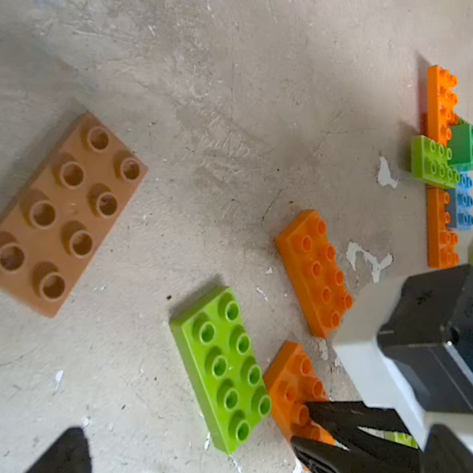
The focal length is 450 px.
[request] To crop away whatever lies beyond the orange brick at pixel (305, 247), on the side opposite the longer lime green brick at pixel (211, 336), which edge of the image would you trim, left or right?
[reply] right
[request] If the image were flipped top-to-bottom, would the longer lime green brick at pixel (211, 336) lie to the left or right of the orange brick at pixel (305, 247)?
[reply] left
[request] In pixel coordinates where y counts downward from the top row, which of the longer lime green brick at pixel (211, 336) or the orange brick at pixel (305, 247) has the smaller y value?
[reply] the orange brick
[request] Trimming the image from the bottom edge upward, which of the orange brick at pixel (305, 247) or the longer lime green brick at pixel (211, 336) stays visible longer?
[reply] the orange brick
